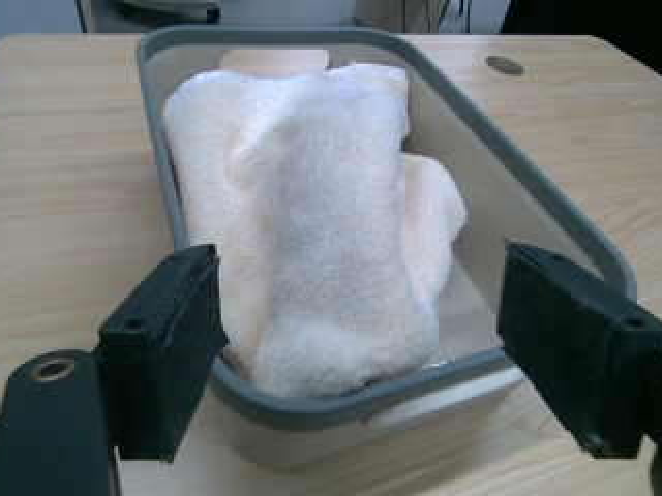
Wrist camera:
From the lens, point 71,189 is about 29.9 centimeters away.
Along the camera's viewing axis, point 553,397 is 8.5 centimeters out.
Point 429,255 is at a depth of 21.3 centimeters.
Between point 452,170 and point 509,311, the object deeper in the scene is point 452,170.
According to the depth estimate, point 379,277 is 16.0 centimeters from the camera.
